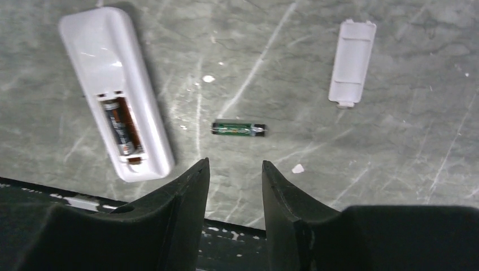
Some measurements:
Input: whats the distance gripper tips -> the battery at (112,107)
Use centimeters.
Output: roughly 10.5 cm
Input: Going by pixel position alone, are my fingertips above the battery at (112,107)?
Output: no
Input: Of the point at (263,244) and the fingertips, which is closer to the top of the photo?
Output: the fingertips
